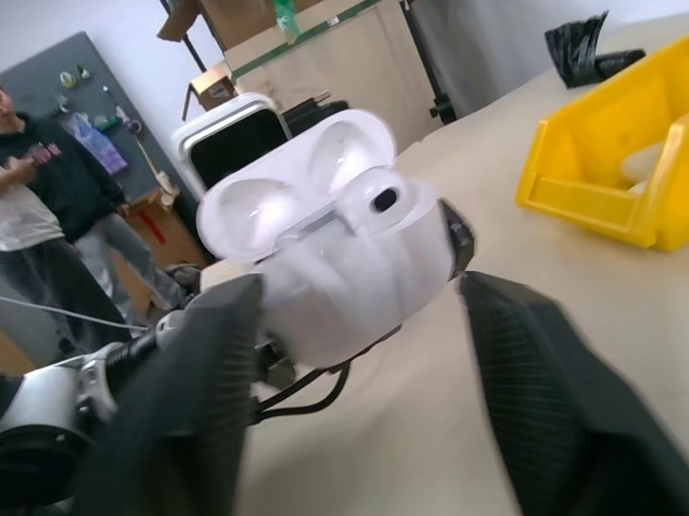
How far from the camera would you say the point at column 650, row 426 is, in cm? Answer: approximately 6.2 centimetres
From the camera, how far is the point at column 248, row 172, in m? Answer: approximately 0.127 metres
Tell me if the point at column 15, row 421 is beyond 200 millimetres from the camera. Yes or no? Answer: yes
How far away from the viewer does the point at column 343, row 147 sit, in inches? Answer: approximately 5.0 inches
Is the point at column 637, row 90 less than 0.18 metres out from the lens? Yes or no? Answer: no
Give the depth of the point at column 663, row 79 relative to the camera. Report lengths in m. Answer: approximately 0.355 metres
